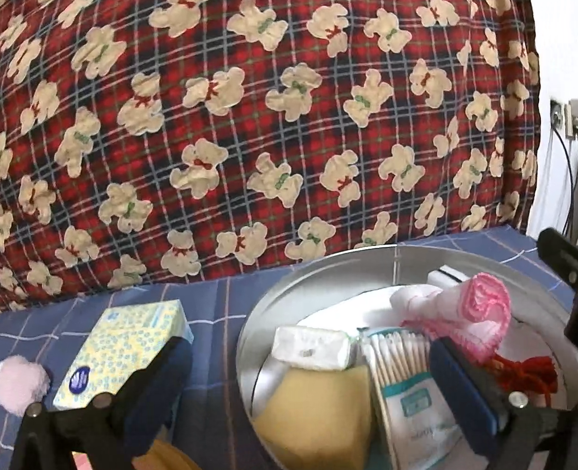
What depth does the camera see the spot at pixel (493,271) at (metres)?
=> about 0.232 m
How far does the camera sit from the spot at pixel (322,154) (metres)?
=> about 0.371 m
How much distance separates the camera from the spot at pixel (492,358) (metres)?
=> about 0.151 m
